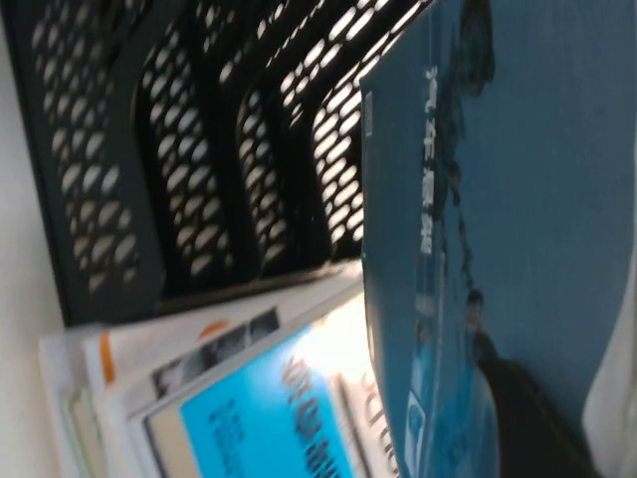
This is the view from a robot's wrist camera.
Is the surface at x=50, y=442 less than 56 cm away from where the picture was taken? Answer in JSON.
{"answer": true}

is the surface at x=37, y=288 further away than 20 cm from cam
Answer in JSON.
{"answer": true}

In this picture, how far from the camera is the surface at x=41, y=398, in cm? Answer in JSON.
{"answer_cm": 36.2}

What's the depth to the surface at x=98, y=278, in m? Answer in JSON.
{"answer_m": 0.367}

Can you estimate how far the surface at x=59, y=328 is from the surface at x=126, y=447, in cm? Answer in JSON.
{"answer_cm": 12.9}

